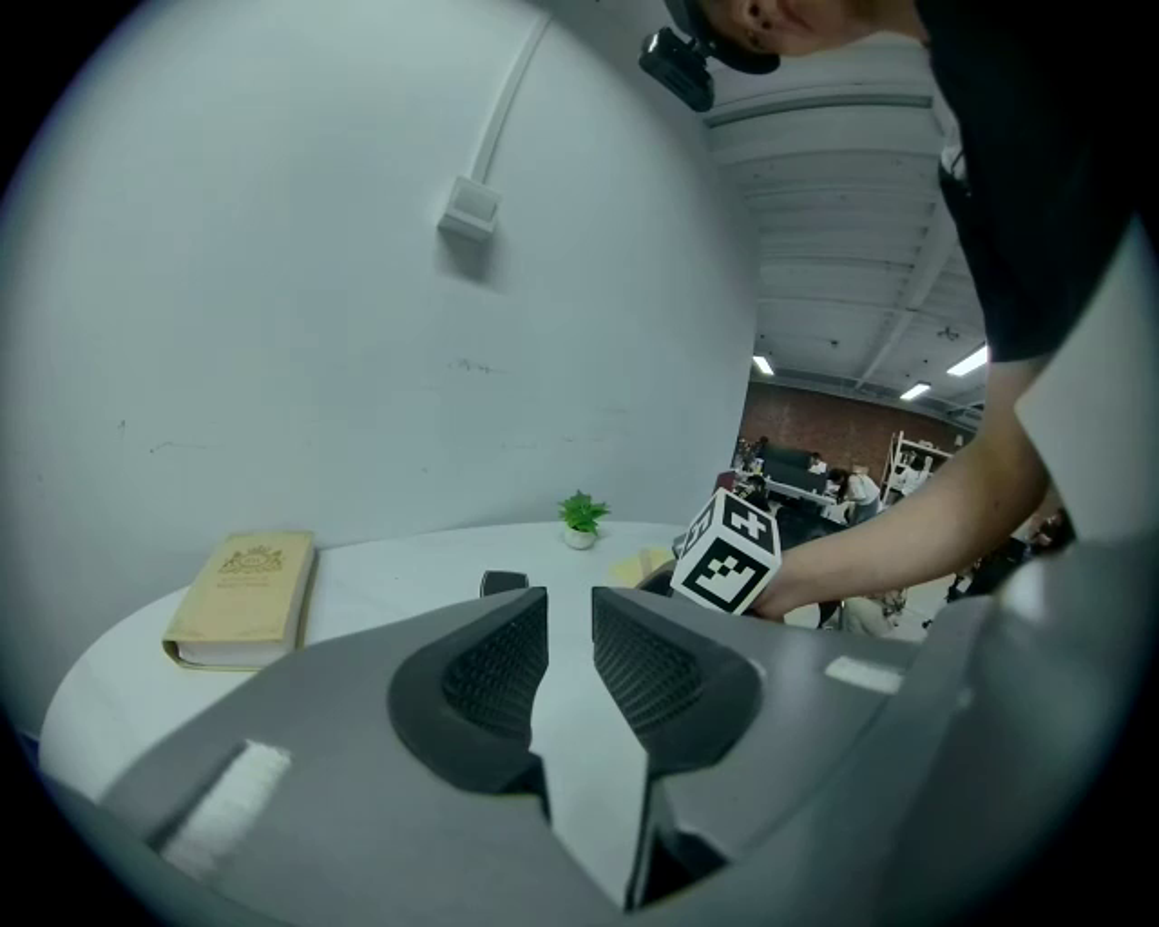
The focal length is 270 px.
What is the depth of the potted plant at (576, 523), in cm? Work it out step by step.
Real size ≈ 9.9 cm
Edges: (567, 542), (590, 497)
Size in pixels = √((590 − 567)² + (542 − 497)²) = 51 px
Depth = focal length × real size ÷ size in pixels = 270 × 9.9 ÷ 51 = 52.4 cm
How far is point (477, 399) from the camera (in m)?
0.485
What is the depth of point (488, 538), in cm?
50.5
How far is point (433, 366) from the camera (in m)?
0.416
